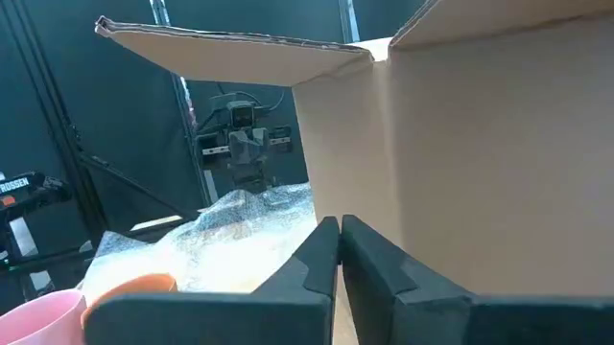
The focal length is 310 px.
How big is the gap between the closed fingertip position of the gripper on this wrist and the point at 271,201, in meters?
0.707

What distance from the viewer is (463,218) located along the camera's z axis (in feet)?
0.529

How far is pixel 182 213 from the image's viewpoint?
0.780 meters

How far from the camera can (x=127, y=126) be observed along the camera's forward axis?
770 mm

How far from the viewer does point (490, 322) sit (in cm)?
3.5

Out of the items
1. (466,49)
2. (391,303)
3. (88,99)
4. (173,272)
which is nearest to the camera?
(391,303)

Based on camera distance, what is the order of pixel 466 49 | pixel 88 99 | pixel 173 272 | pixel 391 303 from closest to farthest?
pixel 391 303, pixel 466 49, pixel 173 272, pixel 88 99

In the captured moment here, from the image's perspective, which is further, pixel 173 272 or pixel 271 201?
pixel 271 201

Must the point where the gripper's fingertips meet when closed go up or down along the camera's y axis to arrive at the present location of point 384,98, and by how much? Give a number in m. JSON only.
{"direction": "up", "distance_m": 0.054}

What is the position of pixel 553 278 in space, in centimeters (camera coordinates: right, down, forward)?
(13.5, 5.7, 16.9)

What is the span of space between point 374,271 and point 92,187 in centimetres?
87.2

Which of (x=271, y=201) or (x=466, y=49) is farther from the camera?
(x=271, y=201)

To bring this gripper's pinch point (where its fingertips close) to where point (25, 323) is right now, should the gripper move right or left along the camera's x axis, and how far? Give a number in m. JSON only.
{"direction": "left", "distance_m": 0.321}

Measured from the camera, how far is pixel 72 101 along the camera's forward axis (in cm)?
72.2

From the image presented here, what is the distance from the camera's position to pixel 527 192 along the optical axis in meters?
0.157

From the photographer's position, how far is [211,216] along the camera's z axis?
771mm

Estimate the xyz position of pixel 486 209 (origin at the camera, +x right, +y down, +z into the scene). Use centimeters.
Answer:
(9.3, 1.8, 16.0)

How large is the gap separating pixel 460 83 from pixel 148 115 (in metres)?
0.797

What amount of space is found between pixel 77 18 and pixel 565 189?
3.022ft

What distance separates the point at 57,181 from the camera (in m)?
0.699

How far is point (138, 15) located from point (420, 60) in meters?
0.812

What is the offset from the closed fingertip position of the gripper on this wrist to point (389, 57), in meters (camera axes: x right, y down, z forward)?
(0.026, -0.072, 0.032)

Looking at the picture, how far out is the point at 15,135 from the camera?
697 mm

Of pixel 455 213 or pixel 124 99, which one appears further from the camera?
pixel 124 99

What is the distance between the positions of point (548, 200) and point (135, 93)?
840mm

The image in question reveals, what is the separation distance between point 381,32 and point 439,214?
0.813 m

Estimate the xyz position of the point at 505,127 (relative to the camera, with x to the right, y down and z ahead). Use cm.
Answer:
(9.5, -2.2, 14.9)
